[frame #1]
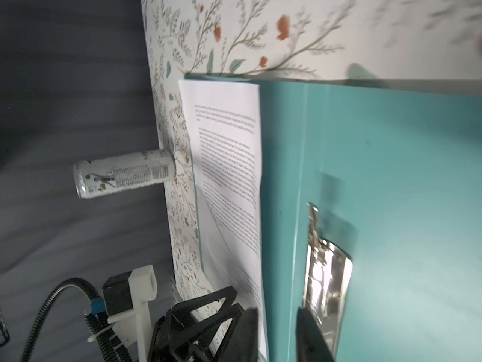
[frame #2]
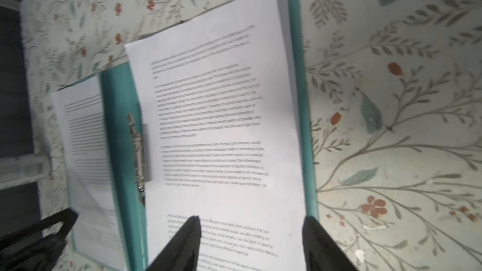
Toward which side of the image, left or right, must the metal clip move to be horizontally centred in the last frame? right
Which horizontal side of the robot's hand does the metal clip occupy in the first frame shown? right
